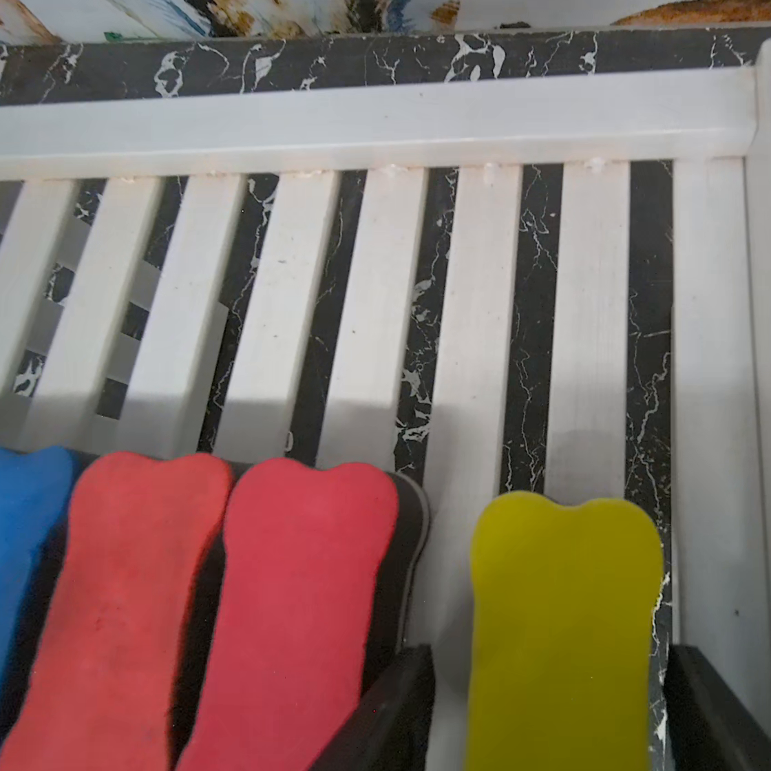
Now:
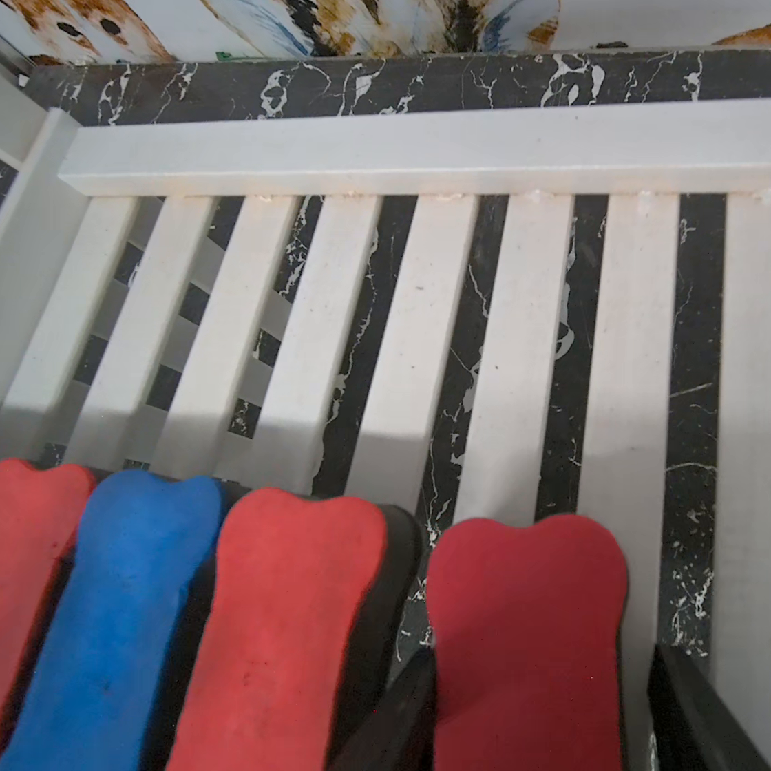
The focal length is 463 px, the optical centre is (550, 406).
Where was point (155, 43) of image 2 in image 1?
[35, 23]
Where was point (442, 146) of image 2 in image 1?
[297, 124]
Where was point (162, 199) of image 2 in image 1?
[20, 183]
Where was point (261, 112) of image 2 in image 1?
[156, 95]
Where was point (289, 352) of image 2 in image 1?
[155, 329]
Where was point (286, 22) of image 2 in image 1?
[177, 0]
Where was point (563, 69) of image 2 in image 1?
[465, 49]
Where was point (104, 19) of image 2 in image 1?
out of view
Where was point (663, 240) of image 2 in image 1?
[506, 208]
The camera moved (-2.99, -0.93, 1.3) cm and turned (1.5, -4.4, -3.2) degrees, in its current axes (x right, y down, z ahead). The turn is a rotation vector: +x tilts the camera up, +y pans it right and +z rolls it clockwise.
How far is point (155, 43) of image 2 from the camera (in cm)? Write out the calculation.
Same point in image 1: (35, 23)
Lens distortion: small, but non-square pixels can throw off triangulation
Depth ≈ 43.1 cm
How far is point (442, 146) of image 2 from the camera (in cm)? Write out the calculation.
Same point in image 1: (297, 124)
Lens distortion: small, but non-square pixels can throw off triangulation
Depth ≈ 13.8 cm
